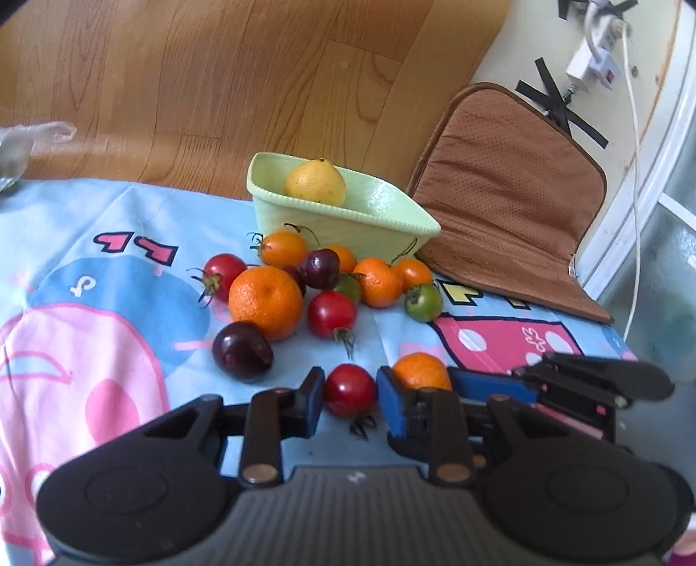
[request] How far is the spot at 379,46 away from the spot at 208,410? (Unit: inches) Roughly is fine. Say it as you would aloud.
[reply] fifteen inches
[request] For this photo, is the spot at 379,46 or the spot at 295,291 closer to the camera?
[reply] the spot at 295,291
[request] Of the spot at 542,85 and the spot at 208,410, which has the smaller depth?
[reply] the spot at 208,410
[request] Compare the spot at 295,451 with the spot at 223,262: which one is closer to the camera?
[reply] the spot at 295,451
[request] What's the z-distance of the spot at 414,487 from the camera? (Unit: inches) Roughly is fine. Say it as you would aloud.
[reply] two inches
